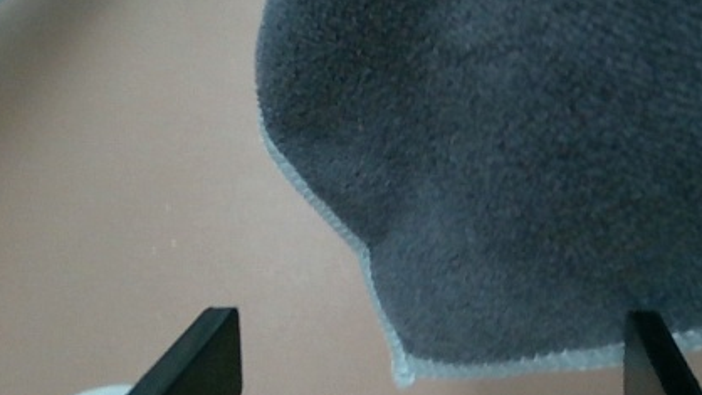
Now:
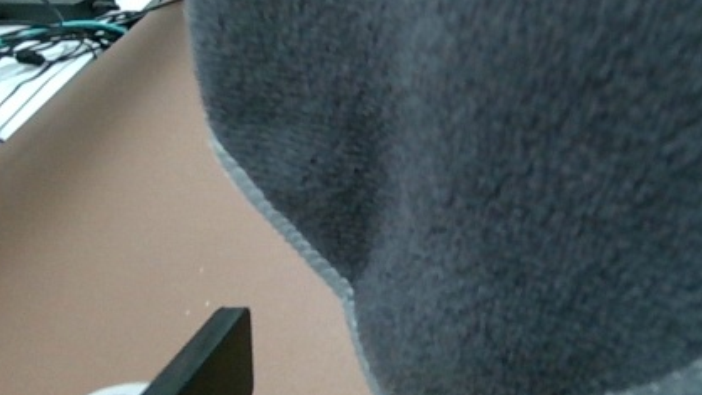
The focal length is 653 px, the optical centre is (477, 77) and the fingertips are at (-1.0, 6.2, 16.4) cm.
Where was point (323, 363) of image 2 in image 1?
[301, 290]
